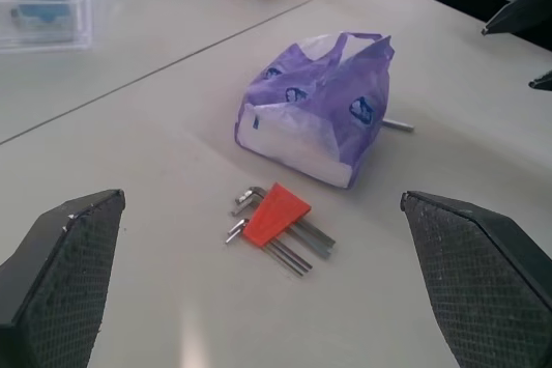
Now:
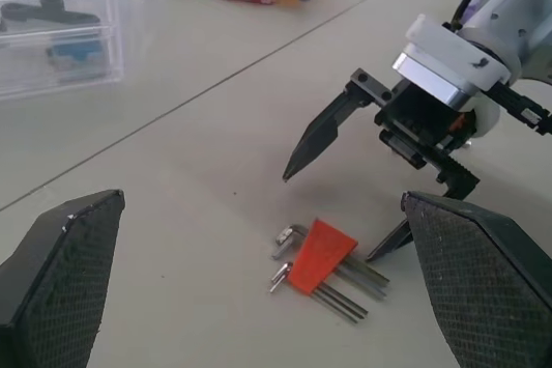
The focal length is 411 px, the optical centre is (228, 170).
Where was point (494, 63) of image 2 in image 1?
moved
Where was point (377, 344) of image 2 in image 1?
[321, 293]
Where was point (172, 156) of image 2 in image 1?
[137, 120]
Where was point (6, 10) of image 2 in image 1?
out of view
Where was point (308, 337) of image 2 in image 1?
[259, 285]
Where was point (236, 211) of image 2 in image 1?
[197, 174]
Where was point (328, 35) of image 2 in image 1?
[292, 22]
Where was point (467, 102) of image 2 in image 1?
moved
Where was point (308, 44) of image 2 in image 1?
[272, 28]
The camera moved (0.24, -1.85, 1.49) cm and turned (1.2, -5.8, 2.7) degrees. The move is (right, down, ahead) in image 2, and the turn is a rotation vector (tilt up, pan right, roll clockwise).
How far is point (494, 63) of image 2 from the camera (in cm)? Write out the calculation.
In image 1: it moved, so can't triangulate
Depth by eye ≈ 20.3 cm
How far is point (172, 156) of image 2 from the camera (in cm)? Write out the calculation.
In image 1: (137, 120)
Lens distortion: small
With the camera's turn undone = (137, 120) rotated by (-1.2, 5.8, -2.7) degrees = (178, 133)
Parallax in y = 133 - 156 = -23 px
Pixels from centre = 133 - 170 = -37 px
Depth = (focal length * move down - pixels from centre * move ahead) / parallax = (411 * (-1.85) - (-37) * 1.49) / (-23) = (-760.35 - (-55.13)) / (-23) = -705.22 / (-23) = 30.7 cm
